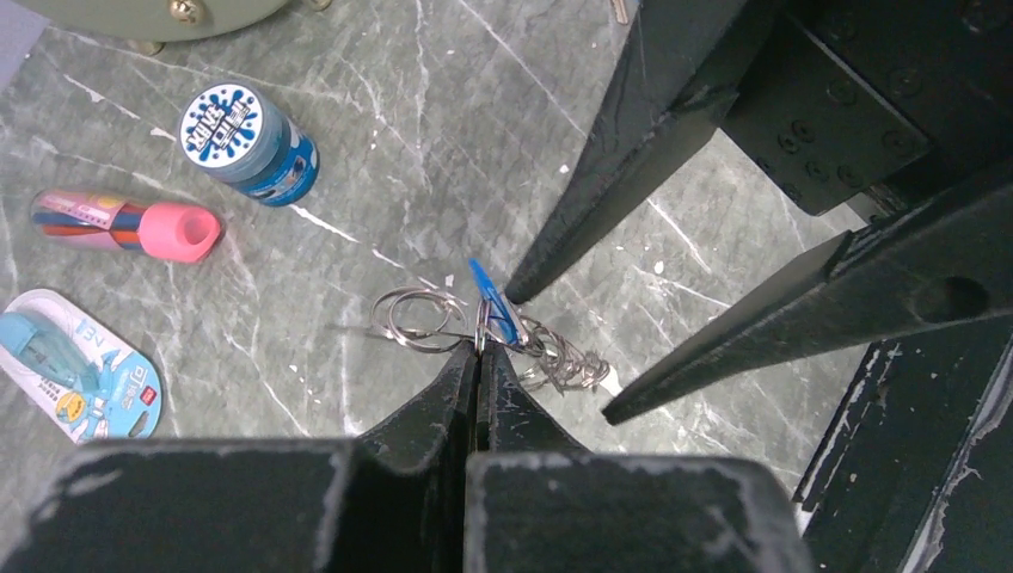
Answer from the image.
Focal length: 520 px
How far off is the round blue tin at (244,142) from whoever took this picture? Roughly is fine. Around 32 cm.
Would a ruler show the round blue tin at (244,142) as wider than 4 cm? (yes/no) Yes.
